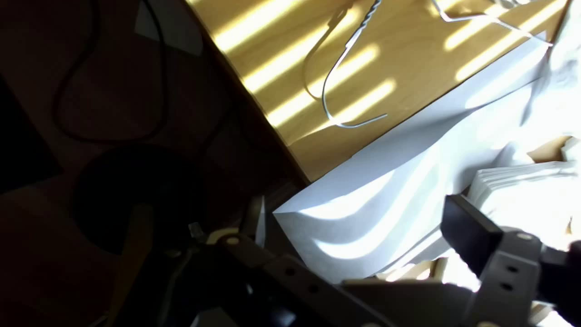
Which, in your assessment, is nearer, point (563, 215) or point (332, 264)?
point (332, 264)

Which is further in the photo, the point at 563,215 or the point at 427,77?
the point at 563,215

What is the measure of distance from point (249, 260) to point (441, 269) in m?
0.31

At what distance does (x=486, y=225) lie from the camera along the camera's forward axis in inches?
5.00

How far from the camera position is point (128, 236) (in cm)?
82.9

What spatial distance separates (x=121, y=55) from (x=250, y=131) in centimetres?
39.3

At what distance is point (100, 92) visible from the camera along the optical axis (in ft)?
2.78

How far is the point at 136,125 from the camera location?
0.91 meters

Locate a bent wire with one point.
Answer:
(323, 91)

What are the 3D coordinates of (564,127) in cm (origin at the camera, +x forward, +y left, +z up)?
(33.2, -27.1, 3.8)

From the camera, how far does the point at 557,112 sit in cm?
31.7

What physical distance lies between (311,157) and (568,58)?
254 mm

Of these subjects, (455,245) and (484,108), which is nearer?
(455,245)

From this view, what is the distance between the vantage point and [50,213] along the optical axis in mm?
928

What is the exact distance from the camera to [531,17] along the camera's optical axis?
0.893 ft

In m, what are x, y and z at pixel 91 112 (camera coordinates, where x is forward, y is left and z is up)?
(0.858, 0.519, 0.136)

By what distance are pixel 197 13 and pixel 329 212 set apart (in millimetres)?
153

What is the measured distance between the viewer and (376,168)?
0.25m
